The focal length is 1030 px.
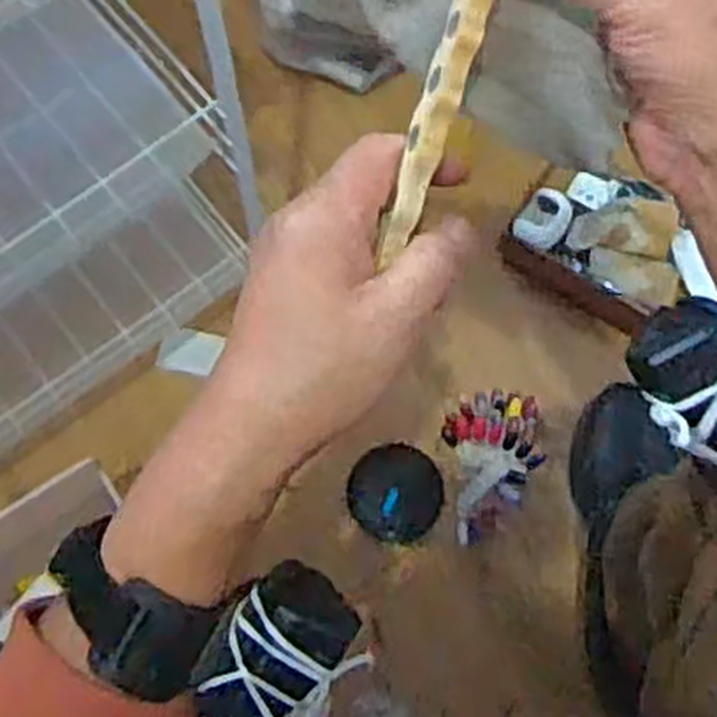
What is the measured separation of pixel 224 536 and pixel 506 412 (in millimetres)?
584

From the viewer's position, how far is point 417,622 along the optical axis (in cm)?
89.1

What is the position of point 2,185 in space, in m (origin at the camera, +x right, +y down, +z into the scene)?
(-0.252, -0.124, 0.732)

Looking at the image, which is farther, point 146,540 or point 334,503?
point 334,503

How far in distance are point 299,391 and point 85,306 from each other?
2.046 feet

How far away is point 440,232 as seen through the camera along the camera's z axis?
36.0cm

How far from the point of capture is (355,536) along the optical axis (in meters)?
0.908

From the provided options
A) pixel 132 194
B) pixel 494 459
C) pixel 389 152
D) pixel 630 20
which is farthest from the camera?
pixel 494 459

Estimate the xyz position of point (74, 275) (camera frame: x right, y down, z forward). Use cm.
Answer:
(-24.8, -7.5, 91.0)

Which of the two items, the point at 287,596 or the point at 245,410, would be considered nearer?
the point at 245,410

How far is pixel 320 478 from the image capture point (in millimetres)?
913

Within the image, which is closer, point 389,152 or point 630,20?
point 630,20

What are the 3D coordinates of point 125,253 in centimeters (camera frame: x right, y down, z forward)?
(-20.7, -9.4, 92.2)

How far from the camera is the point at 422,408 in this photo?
3.056 feet

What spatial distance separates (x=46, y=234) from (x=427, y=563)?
0.434 meters

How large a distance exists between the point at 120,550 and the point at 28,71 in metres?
0.471

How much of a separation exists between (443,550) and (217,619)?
0.544 meters

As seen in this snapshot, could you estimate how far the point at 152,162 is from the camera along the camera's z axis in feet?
2.268

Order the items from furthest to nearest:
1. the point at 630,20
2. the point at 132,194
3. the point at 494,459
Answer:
the point at 494,459 > the point at 132,194 > the point at 630,20

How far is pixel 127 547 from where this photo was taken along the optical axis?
35.8 cm

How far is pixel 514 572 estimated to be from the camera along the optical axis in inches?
35.09

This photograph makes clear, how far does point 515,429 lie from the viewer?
902 millimetres

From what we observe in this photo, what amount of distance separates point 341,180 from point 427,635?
0.613 meters
